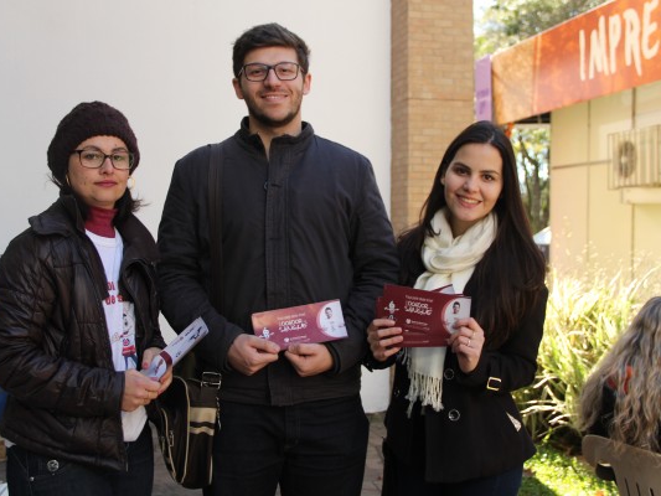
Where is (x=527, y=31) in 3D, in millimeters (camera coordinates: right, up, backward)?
(6537, 7180, -24912)

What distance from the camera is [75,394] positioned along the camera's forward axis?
7.14 feet

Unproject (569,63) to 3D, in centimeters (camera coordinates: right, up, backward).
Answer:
(370, 285, -1164)

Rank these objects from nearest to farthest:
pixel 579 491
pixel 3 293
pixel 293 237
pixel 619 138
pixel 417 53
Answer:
pixel 3 293 < pixel 293 237 < pixel 579 491 < pixel 417 53 < pixel 619 138

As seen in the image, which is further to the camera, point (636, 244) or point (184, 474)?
point (636, 244)

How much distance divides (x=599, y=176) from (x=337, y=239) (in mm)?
10980

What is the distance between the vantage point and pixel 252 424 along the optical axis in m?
2.56

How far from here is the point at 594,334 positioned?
19.5 feet

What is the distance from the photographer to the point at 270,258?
257 cm

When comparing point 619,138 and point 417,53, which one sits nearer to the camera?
point 417,53

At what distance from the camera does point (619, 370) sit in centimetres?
331

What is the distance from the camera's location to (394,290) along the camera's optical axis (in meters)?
2.44

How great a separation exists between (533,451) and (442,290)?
69cm

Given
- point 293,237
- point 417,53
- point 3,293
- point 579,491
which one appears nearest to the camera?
point 3,293

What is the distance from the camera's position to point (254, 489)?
8.41 ft

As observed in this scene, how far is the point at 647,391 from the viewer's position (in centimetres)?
312

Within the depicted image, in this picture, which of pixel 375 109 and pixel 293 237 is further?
pixel 375 109

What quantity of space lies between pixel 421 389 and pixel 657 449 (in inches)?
44.9

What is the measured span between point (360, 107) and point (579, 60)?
20.9 ft

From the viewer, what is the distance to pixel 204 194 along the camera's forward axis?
2624 mm

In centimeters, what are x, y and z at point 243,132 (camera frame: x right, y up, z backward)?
(-32, 42, -271)

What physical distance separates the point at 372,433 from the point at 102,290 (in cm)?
421

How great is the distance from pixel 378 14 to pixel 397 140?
109cm
